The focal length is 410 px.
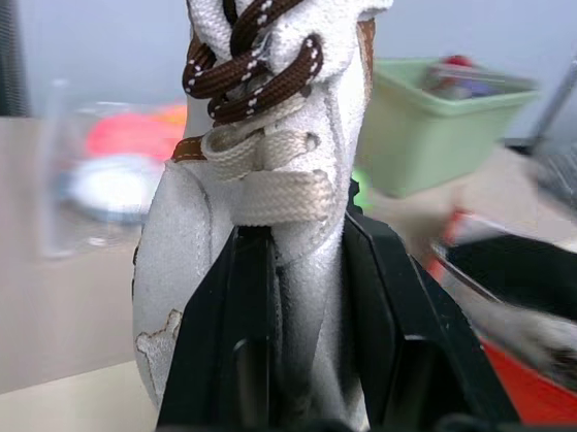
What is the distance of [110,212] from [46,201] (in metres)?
0.063

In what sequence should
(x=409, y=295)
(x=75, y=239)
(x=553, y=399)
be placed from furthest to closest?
(x=75, y=239) → (x=553, y=399) → (x=409, y=295)

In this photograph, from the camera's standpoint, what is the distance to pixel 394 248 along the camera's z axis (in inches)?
2.84

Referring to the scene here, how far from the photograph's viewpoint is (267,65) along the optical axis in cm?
6.6

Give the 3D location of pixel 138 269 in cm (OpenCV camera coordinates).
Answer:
(-3.9, 1.4, 10.7)

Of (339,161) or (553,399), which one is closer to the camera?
(339,161)

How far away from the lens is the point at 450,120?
1.492 feet

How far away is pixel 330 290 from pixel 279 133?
30 millimetres

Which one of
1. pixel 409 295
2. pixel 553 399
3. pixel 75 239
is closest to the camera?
pixel 409 295

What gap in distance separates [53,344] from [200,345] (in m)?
0.258

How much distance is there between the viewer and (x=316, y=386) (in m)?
0.078

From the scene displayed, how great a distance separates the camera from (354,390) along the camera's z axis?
7.8 cm

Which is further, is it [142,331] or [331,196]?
[142,331]

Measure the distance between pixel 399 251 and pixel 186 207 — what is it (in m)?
0.051

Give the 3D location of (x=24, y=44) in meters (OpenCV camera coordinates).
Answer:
(-0.395, -0.257, 0.584)

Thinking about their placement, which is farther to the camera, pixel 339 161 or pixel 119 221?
pixel 119 221

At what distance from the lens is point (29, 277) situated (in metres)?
0.305

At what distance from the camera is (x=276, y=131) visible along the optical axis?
7.1 centimetres

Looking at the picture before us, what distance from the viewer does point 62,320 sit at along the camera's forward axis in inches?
11.12

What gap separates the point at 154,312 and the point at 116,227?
277 millimetres

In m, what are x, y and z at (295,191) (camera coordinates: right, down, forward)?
(0.001, -0.004, 0.070)

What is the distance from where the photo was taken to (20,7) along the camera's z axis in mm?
558

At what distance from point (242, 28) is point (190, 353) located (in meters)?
0.052
